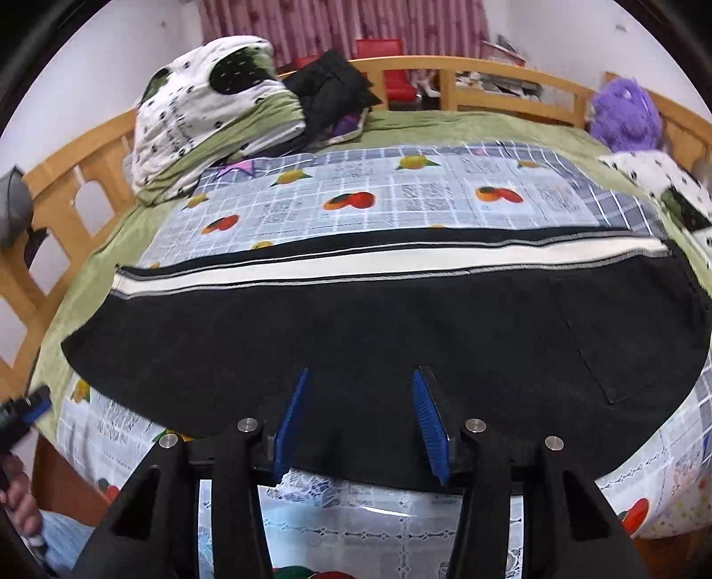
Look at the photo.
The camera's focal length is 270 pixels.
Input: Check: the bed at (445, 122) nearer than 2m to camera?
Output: Yes
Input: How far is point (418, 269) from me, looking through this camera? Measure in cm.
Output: 27.9cm
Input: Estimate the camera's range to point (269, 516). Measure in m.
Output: 0.146m
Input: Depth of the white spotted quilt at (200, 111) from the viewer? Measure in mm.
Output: 507mm
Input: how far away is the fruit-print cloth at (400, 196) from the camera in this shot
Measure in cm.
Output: 40.6cm
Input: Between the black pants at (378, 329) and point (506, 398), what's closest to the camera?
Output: Point (506, 398)
